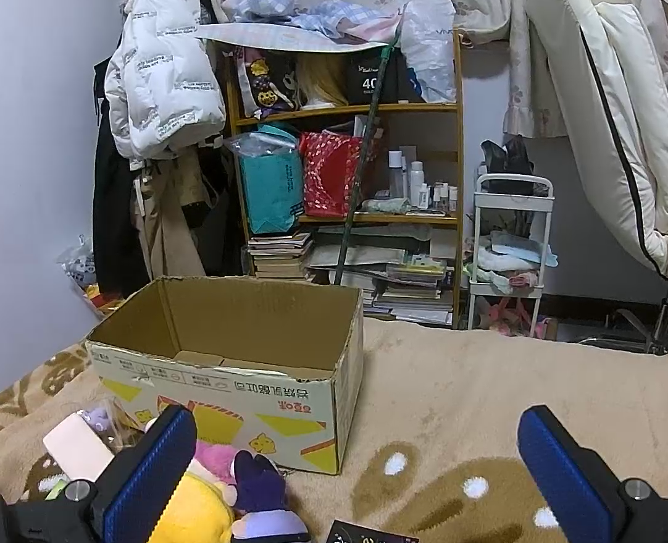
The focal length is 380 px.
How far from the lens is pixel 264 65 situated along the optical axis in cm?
99.8

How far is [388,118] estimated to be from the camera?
1.148 metres

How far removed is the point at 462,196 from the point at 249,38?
74.7cm

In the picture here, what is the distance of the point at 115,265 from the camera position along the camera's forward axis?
109.3 centimetres

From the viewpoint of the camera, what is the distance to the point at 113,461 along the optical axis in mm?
72

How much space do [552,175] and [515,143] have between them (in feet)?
1.408

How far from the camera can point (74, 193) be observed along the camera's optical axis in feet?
3.671

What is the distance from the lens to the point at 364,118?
1.018 meters

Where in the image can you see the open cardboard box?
[235, 364]

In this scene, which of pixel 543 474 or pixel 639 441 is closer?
pixel 543 474

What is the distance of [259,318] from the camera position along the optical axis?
40.8 cm

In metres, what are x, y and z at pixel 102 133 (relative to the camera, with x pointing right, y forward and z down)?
(-0.747, 1.006, -0.455)

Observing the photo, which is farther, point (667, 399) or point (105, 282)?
point (105, 282)

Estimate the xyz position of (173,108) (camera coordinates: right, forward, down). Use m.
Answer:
(-0.394, 0.813, -0.402)

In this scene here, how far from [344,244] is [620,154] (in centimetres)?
72.3

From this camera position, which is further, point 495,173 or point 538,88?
point 538,88

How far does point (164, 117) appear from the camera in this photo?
815 millimetres

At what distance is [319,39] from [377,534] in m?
1.125
